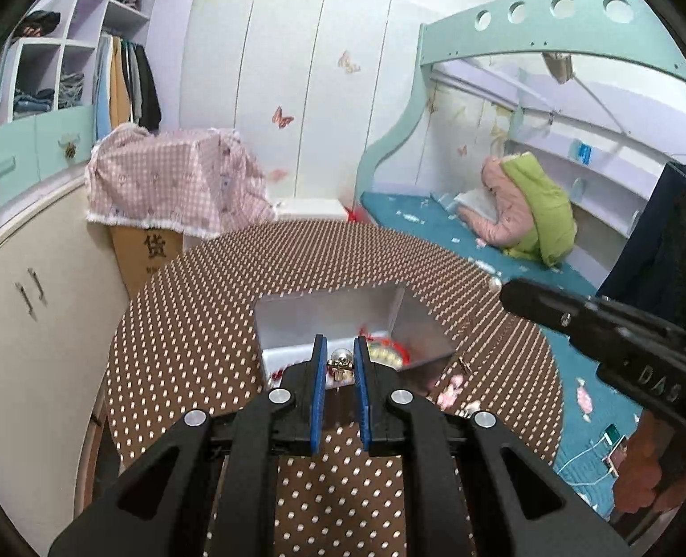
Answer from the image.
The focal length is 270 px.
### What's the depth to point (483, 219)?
134.1 centimeters

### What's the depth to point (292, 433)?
6.8 centimeters

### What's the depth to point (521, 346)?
29.9 centimeters

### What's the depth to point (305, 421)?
7.3 centimeters

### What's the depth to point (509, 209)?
118.7 centimeters

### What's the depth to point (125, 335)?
23.2 centimeters

